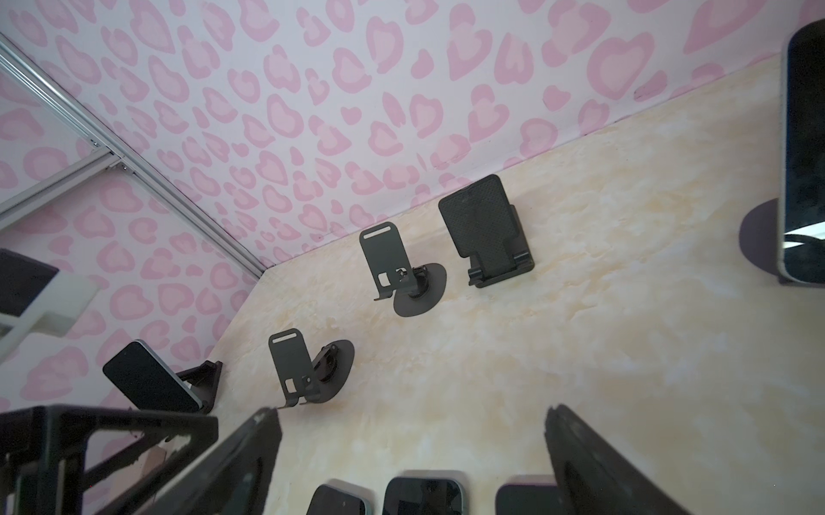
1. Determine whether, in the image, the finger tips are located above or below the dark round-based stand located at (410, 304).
Below.
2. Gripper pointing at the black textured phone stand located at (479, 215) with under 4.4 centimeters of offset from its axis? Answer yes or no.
No.
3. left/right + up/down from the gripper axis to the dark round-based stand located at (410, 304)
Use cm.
right 0.5, then down 13.7
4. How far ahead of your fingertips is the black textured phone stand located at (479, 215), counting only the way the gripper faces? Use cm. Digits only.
22.8
